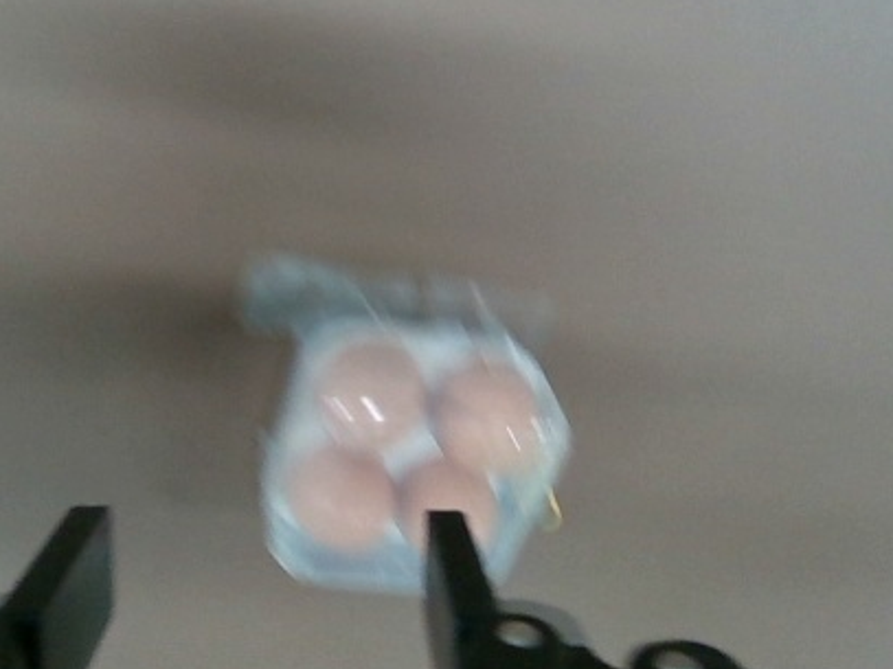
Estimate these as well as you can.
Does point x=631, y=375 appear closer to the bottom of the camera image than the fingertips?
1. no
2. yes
1
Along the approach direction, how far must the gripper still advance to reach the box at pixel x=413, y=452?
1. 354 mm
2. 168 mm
2
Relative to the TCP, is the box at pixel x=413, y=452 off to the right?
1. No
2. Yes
2
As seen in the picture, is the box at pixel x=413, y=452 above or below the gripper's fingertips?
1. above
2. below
1
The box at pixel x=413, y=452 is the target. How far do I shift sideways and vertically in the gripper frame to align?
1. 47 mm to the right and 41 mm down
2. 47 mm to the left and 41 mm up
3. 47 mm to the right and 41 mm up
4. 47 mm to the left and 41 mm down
1
